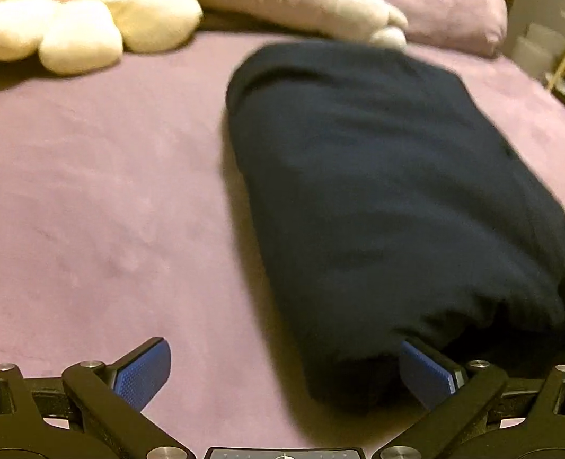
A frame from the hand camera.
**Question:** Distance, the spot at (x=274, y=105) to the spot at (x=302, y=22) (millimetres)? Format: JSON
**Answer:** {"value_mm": 528}

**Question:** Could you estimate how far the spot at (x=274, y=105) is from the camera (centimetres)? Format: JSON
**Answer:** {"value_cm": 30.2}

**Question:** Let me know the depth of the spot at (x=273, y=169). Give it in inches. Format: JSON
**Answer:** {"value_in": 10.0}

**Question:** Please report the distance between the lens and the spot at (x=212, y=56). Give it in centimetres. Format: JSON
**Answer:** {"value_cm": 61.6}

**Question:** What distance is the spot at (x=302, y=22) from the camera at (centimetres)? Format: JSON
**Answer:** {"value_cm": 72.1}

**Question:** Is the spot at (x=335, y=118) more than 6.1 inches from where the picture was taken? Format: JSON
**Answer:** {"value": true}

